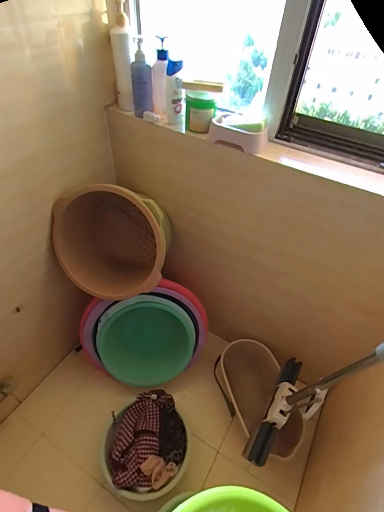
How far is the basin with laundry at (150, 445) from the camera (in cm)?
102.4
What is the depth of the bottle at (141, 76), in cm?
88.0
